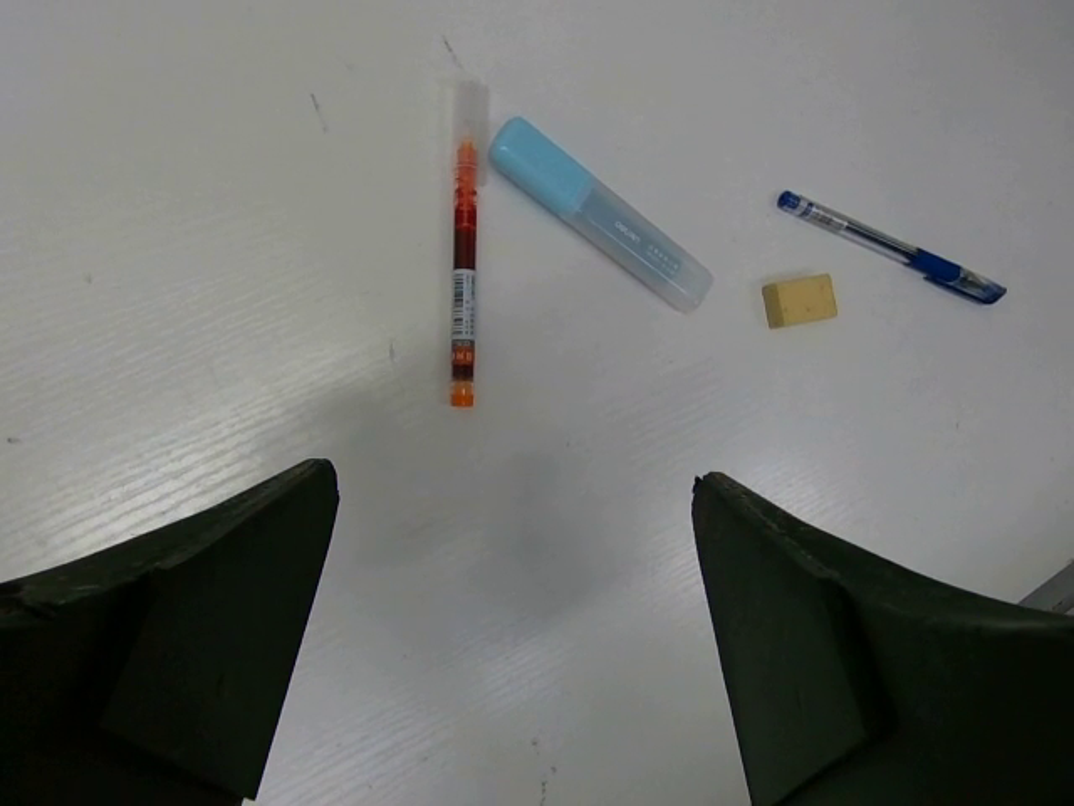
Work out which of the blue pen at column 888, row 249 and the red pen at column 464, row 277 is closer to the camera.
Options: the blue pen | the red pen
the red pen
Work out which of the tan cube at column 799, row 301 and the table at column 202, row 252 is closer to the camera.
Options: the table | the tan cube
the table
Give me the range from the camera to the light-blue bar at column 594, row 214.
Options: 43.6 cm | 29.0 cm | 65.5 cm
29.0 cm
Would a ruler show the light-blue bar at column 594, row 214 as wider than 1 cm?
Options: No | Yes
Yes
